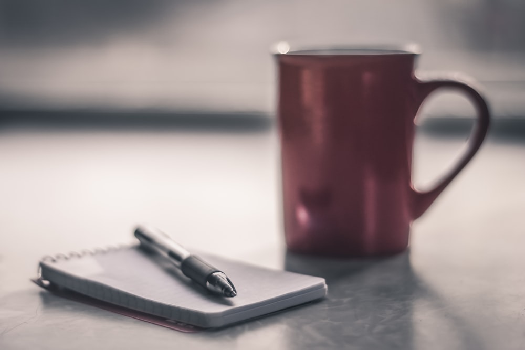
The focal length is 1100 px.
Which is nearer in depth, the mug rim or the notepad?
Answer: notepad
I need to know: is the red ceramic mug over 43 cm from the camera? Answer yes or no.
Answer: yes
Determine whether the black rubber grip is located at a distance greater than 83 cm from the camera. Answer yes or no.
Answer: no
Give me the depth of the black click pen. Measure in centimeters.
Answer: 56.5
